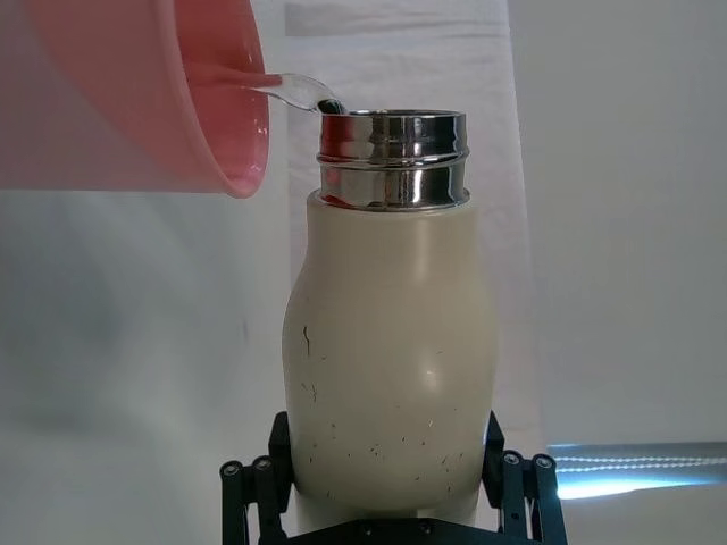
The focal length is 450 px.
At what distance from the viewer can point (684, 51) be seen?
65.7 cm

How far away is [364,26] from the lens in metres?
0.631

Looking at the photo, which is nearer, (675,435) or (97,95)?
(97,95)

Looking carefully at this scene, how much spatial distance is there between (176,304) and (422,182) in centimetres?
19.0

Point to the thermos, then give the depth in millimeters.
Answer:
(392, 355), 117 millimeters

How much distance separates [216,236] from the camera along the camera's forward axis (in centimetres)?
31.5

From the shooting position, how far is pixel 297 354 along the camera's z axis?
13.0 cm

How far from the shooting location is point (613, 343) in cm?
72.4

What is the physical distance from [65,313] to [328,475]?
113 mm

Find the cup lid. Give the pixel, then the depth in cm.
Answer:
(149, 92), 8.8 cm

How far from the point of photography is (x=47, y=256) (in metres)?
0.156

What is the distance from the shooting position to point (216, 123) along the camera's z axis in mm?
143

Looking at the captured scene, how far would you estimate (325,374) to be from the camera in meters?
0.124

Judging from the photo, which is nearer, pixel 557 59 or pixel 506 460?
pixel 506 460

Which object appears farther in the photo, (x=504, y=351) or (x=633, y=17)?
(x=633, y=17)

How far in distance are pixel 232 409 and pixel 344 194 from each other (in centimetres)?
26.0

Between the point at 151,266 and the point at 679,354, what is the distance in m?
0.790

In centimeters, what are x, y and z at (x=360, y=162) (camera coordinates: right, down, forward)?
(-0.2, -2.8, 10.9)

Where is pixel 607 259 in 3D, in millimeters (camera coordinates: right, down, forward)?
(377, -32, 700)
